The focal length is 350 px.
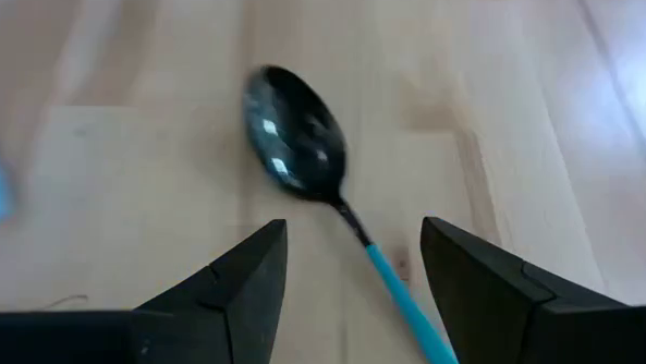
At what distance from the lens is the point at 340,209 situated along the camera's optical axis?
162 millimetres

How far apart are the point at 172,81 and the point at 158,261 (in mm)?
94

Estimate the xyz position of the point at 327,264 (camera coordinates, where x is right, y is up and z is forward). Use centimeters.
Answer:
(0.2, -3.6, 15.6)

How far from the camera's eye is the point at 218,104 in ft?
0.604

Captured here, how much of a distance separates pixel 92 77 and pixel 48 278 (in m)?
0.103

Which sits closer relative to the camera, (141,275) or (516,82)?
(141,275)

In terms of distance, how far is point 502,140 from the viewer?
183 mm

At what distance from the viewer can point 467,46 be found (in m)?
0.205

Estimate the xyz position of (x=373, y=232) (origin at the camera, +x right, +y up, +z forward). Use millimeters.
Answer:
(23, -23, 162)

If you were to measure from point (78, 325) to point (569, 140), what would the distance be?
8.58 inches

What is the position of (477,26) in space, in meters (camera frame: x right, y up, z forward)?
(0.094, 0.094, 0.211)

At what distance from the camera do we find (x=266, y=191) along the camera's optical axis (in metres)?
0.168

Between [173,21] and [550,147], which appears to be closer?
[550,147]

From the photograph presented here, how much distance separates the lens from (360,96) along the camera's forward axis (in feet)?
0.621

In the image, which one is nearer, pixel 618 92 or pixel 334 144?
pixel 334 144

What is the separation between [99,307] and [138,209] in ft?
0.141

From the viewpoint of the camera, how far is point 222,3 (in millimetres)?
210

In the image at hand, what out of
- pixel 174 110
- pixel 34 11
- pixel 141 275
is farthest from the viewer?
pixel 34 11

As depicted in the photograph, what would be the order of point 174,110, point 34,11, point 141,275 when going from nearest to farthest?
point 141,275, point 174,110, point 34,11

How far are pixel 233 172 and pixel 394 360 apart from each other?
0.109 metres

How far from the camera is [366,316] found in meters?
0.149

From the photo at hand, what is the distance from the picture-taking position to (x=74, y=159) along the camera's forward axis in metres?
0.170
